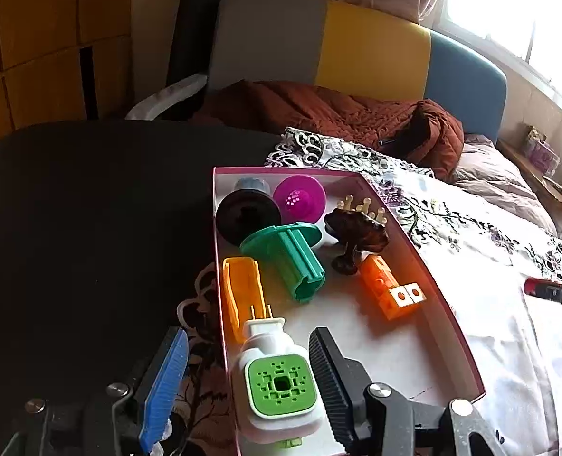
Is distance camera to pixel (321, 343) smaller than 0.24 meters? (Y/N)
Answer:
Y.
Which is closer to the camera if you compare pixel (295, 448) and pixel (177, 275)?
Answer:
Pixel (295, 448), by the look of it.
What's the front-to-back distance from pixel (26, 330) to pixel (149, 117), relative to the camera (m)?
Answer:
Pixel (149, 117) is 0.469 meters farther back.
